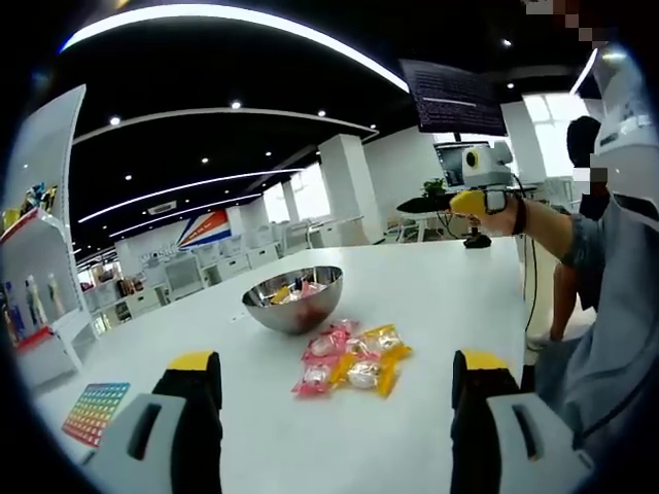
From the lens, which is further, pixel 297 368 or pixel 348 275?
pixel 348 275

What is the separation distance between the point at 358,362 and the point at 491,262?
43.6cm

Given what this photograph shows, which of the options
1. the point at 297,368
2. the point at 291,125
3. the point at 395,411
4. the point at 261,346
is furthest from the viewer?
the point at 291,125

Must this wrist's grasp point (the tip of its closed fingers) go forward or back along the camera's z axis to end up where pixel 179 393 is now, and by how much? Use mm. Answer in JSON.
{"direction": "back", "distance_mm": 70}

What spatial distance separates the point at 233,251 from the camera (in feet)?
7.645

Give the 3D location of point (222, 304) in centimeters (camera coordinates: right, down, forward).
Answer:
(-38.9, 18.0, 65.2)

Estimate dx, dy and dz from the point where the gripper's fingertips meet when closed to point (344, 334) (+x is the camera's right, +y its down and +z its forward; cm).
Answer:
(1.3, 7.5, 18.4)

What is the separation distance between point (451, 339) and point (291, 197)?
6164 millimetres

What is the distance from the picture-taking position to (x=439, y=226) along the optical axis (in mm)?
2539

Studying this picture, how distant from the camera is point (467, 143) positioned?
2.727ft

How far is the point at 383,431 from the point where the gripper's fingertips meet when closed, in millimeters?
135

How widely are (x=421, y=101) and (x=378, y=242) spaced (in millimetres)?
4186

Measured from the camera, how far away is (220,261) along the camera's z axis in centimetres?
217.7

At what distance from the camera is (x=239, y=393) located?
23.6 cm

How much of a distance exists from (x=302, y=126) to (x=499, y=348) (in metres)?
4.554

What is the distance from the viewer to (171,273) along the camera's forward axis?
5.687 feet

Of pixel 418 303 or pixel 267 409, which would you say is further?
pixel 418 303

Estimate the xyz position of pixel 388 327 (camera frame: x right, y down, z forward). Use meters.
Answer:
(0.078, 0.117, 0.310)

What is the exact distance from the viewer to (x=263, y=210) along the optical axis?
618.0 centimetres

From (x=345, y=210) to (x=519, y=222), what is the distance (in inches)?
177.76

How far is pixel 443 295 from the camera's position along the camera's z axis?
0.388 metres

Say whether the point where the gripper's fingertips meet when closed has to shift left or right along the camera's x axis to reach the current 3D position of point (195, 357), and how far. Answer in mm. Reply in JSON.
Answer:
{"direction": "left", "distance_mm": 71}

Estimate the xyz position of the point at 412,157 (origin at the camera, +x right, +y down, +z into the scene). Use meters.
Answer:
(1.775, -2.200, 4.592)

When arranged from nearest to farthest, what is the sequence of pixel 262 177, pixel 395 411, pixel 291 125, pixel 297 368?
pixel 395 411 → pixel 297 368 → pixel 291 125 → pixel 262 177

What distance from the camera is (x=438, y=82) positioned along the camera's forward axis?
2.155ft

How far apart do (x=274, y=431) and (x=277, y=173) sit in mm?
6249

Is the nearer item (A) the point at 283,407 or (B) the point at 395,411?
(B) the point at 395,411
